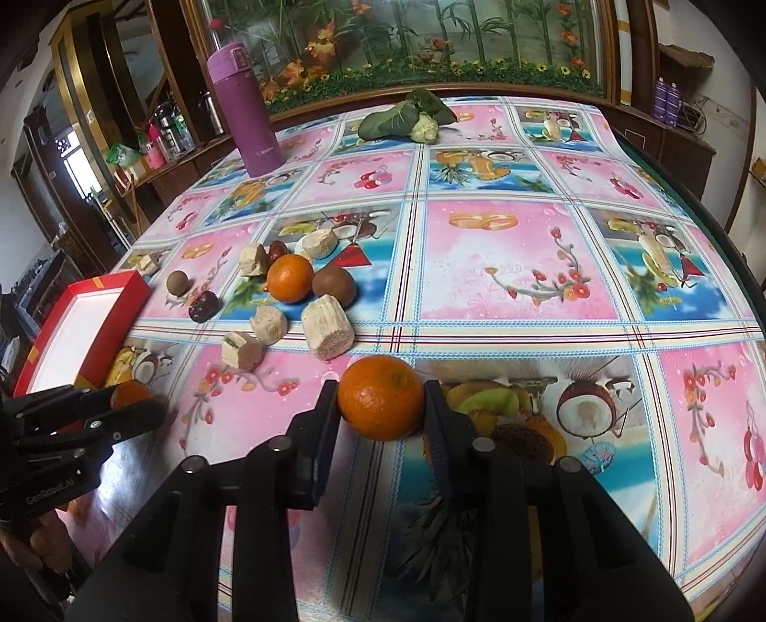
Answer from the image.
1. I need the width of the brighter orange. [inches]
A gripper closing on the brighter orange needs an opening of about 1.3in.
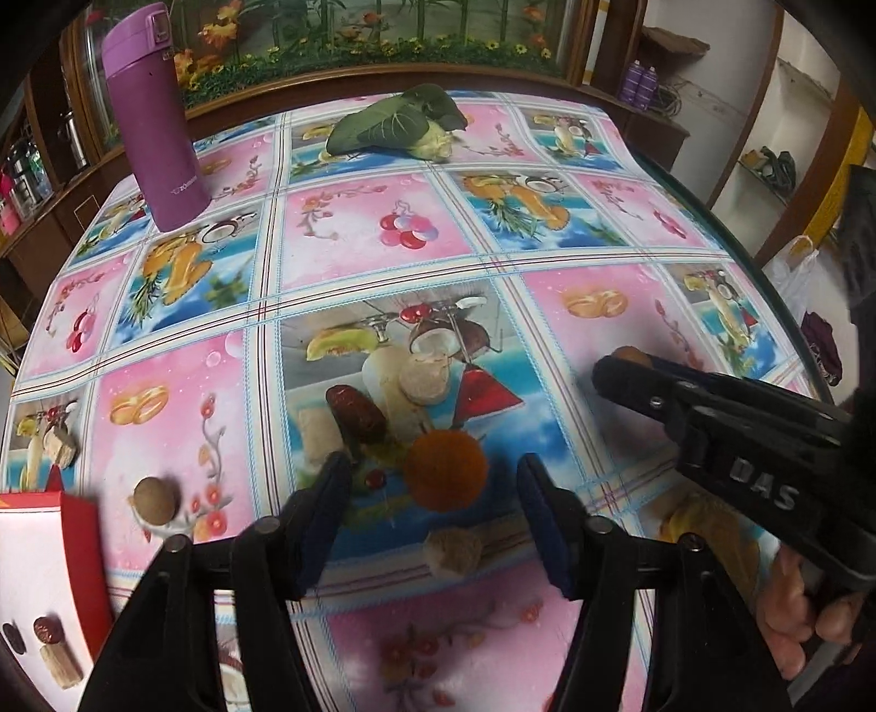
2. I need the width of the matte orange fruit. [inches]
A gripper closing on the matte orange fruit needs an opening of about 1.2in.
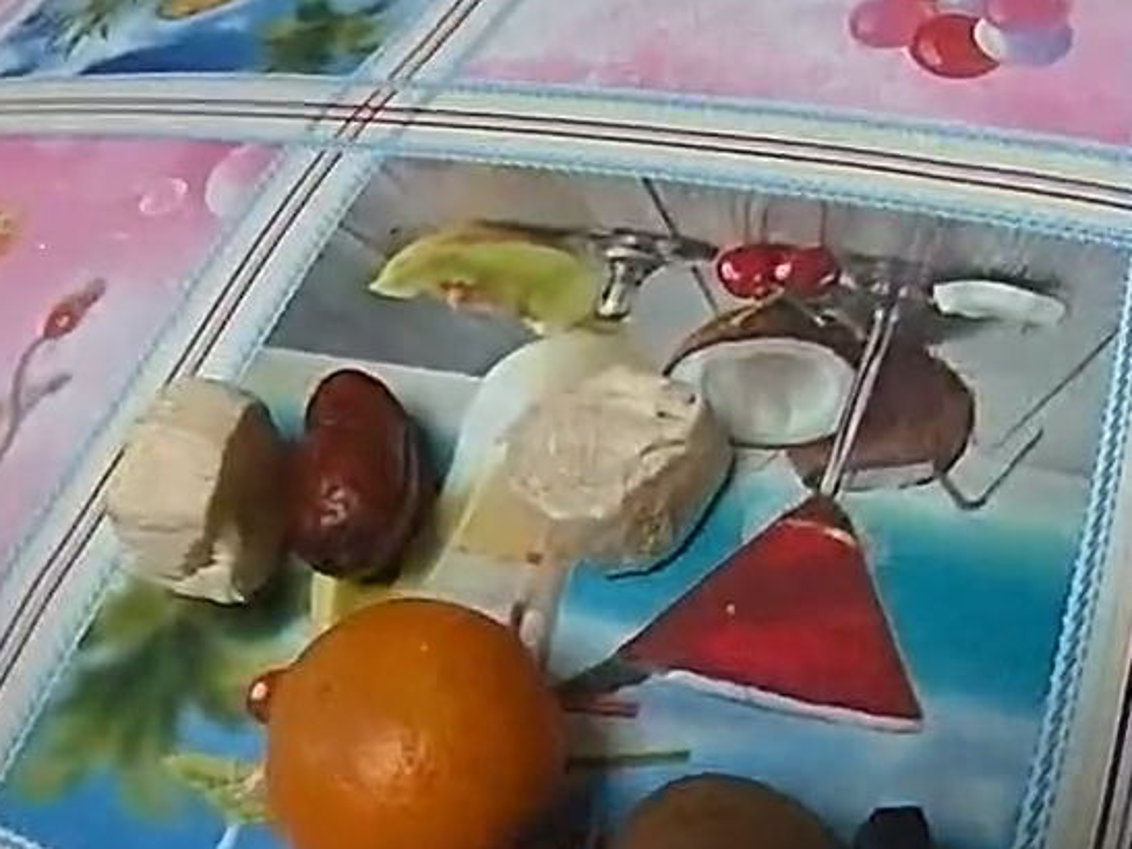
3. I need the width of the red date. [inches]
A gripper closing on the red date needs an opening of about 0.7in.
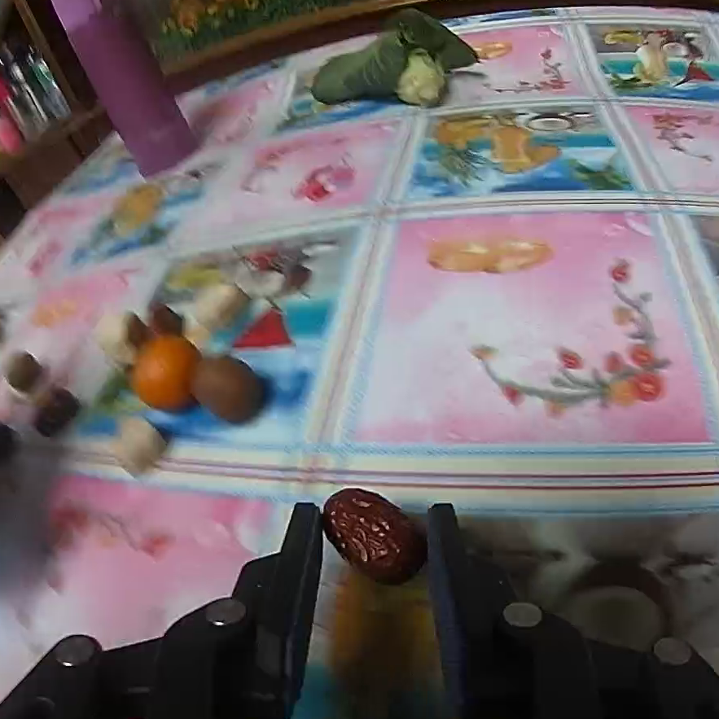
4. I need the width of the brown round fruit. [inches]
A gripper closing on the brown round fruit needs an opening of about 1.2in.
